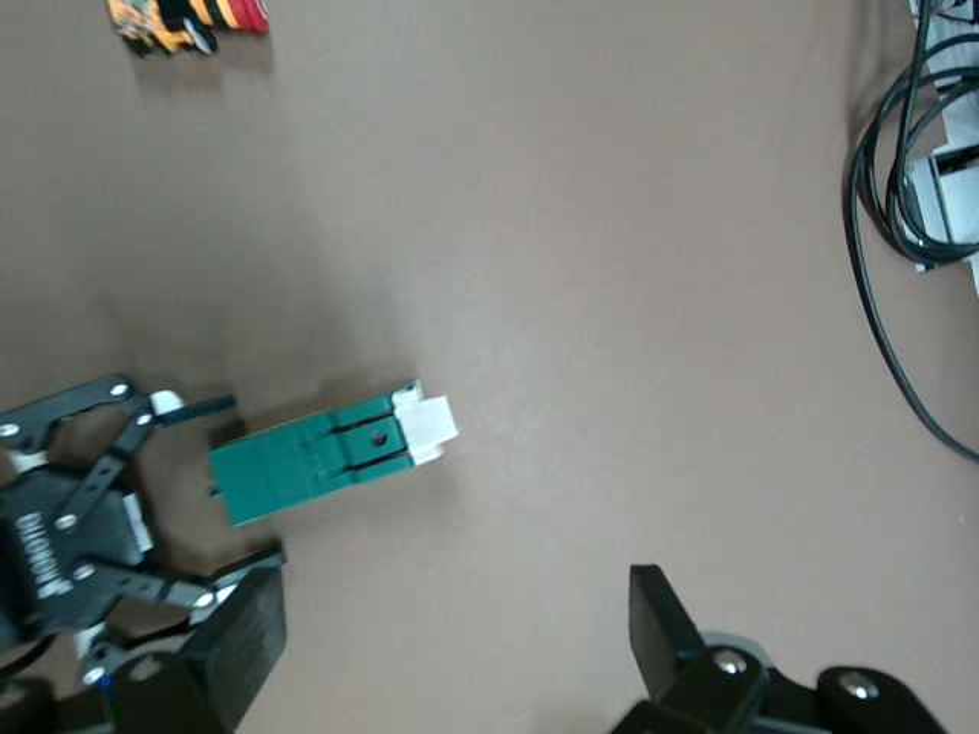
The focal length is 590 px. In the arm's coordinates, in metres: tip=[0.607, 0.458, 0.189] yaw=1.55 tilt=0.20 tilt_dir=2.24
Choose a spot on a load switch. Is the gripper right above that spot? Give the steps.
Load switch: at (331, 453)
Going straight down, the gripper lands at: (421, 471)
Offset right in the picture: about -0.049 m
Offset up in the picture: about 0.016 m
Picture right, in the arm's axes = (cos(yaw), sin(yaw)) = (cos(1.55), sin(1.55)) = (0.021, 1.000)
Picture up, in the arm's axes = (-sin(yaw), cos(yaw)) = (-1.000, 0.021)
Move = offset right * picture right + offset up * picture up = -0.049 * (0.021, 1.000) + 0.016 * (-1.000, 0.021) = (-0.017, -0.049) m
New position = tip + move = (0.607, 0.458) + (-0.017, -0.049) = (0.590, 0.409) m
Length of the move = sqrt((-0.017)^2 + (-0.049)^2) = 0.052 m
Lined up (within 0.02 m)? 0.052 >= 0.02, so no
